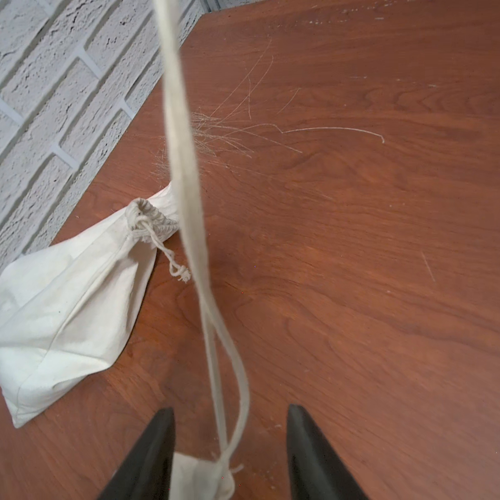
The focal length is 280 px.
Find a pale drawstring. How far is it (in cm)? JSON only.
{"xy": [178, 269], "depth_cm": 31.9}
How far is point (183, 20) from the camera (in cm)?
53.9
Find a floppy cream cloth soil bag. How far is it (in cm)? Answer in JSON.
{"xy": [70, 292], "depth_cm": 24.7}
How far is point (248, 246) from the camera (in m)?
0.29
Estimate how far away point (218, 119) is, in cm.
39.8
